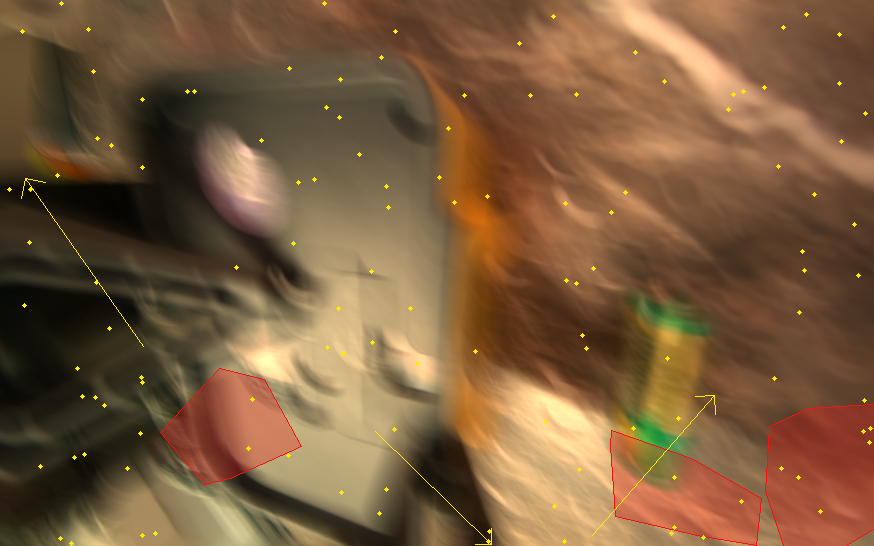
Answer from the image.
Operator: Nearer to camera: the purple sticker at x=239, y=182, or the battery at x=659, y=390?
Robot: battery
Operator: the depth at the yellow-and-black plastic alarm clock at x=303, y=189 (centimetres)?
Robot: 9.3
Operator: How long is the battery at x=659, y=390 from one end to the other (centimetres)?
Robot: 4.6
